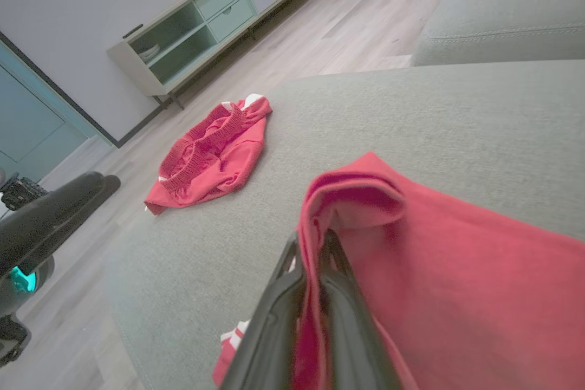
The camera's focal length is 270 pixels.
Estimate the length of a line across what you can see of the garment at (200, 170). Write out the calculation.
Actual span: about 23.3 cm
Edge pixels: (153, 212), (271, 109)
Span in the image = sqrt((271 - 153)^2 + (212 - 109)^2) = 157 px
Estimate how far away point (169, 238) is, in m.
0.337
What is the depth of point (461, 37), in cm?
42.1
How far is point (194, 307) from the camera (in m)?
0.251
